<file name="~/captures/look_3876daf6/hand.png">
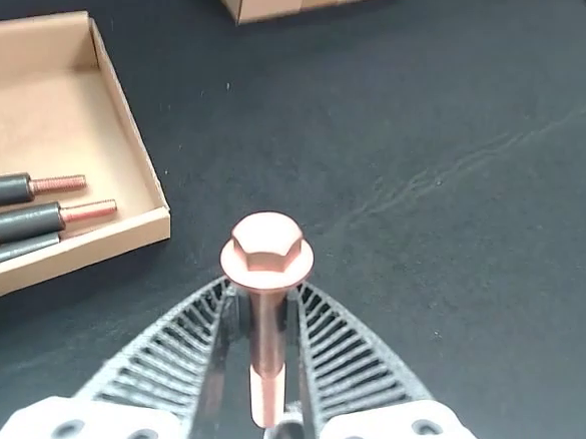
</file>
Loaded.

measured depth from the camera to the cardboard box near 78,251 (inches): 10
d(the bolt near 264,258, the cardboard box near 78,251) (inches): 7
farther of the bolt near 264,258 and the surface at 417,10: surface at 417,10
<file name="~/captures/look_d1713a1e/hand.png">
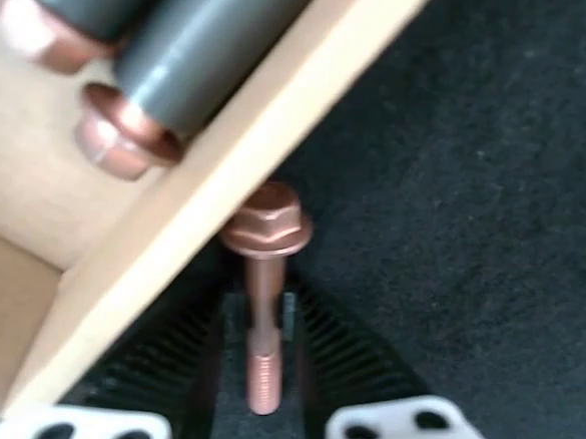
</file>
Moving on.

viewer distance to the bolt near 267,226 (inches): 4
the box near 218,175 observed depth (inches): 3
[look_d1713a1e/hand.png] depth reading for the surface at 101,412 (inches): 3
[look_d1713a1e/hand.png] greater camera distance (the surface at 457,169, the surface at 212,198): surface at 457,169
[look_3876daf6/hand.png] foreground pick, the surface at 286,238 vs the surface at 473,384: surface at 286,238
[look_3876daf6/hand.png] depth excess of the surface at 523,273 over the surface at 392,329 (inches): 2
